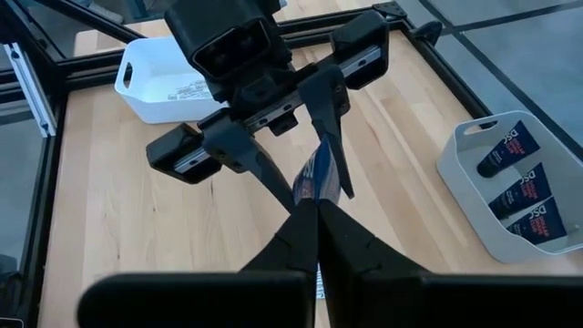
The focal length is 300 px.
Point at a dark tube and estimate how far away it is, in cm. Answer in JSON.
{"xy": [539, 227], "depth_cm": 34.5}
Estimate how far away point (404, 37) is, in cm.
66.6
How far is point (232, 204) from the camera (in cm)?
44.4
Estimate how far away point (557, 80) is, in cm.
179.8
